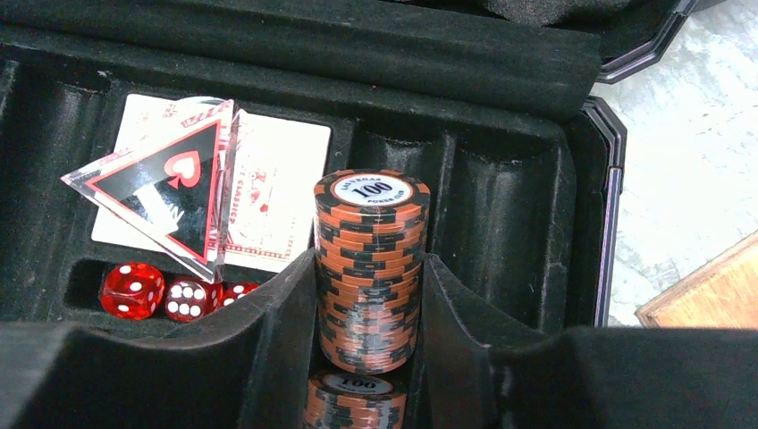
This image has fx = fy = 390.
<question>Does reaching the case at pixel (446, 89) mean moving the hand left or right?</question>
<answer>right</answer>
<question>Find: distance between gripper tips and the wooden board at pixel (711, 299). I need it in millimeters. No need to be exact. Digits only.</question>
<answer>162</answer>
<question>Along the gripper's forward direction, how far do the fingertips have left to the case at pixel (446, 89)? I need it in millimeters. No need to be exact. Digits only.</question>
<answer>52</answer>
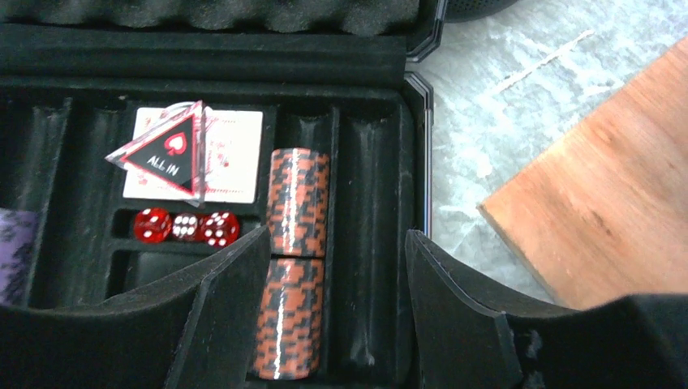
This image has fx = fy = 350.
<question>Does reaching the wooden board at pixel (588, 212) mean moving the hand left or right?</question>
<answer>right</answer>
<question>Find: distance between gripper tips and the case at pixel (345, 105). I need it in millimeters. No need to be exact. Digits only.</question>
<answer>127</answer>
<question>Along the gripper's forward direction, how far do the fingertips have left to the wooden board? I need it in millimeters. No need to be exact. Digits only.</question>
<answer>70</answer>
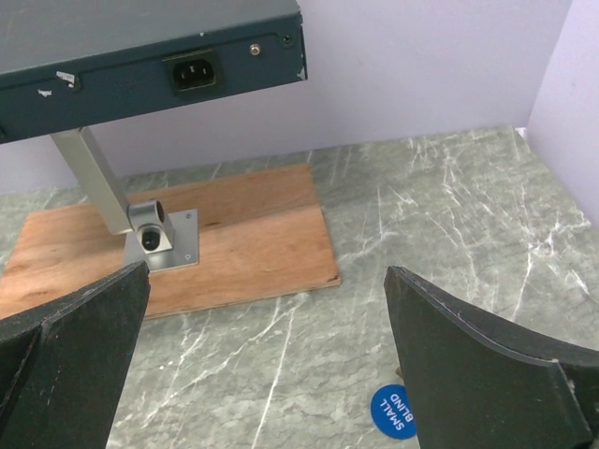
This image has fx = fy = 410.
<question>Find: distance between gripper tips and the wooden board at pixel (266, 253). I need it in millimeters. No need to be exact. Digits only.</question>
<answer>368</answer>
